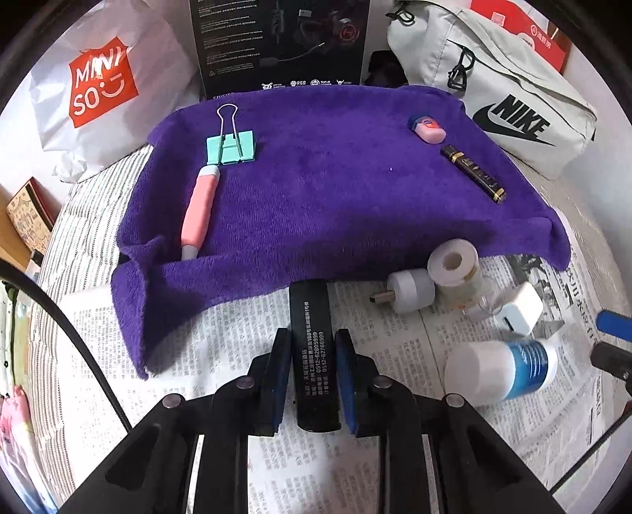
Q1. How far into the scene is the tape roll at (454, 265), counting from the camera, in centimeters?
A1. Around 11.6 centimeters

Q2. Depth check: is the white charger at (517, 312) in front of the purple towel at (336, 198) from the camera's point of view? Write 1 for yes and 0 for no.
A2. 1

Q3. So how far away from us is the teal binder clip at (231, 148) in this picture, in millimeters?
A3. Around 182 millimeters

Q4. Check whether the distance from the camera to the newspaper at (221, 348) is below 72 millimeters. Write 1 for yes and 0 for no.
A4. 0

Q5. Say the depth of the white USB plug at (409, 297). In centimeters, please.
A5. Around 11.6 centimeters

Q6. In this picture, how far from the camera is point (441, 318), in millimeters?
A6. Around 131 millimeters

